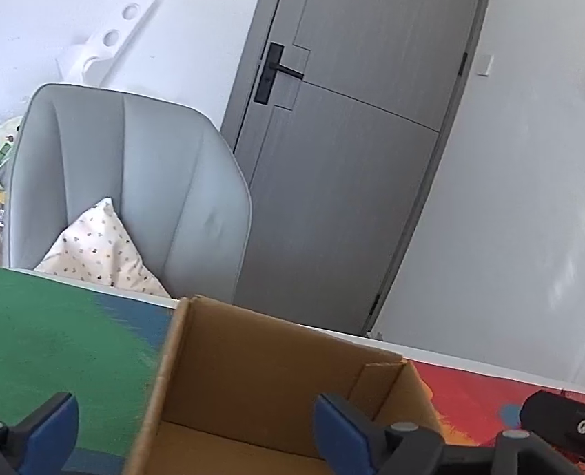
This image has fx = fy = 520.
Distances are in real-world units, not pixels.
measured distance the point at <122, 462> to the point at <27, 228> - 50.3 cm
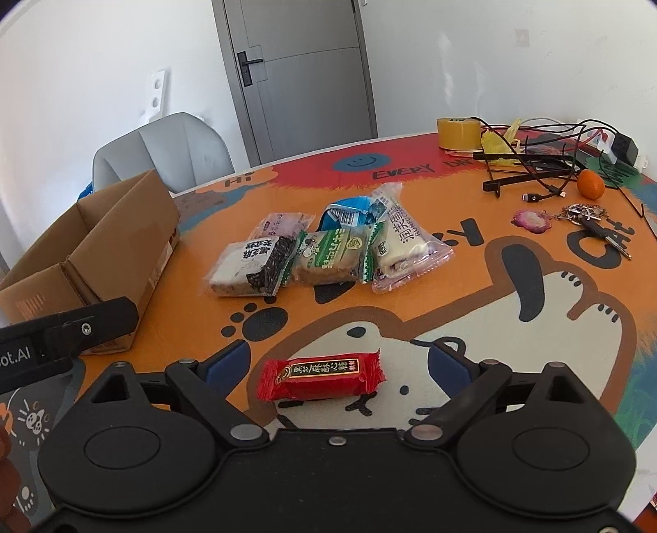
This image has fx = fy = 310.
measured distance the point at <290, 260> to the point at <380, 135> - 185.6 cm
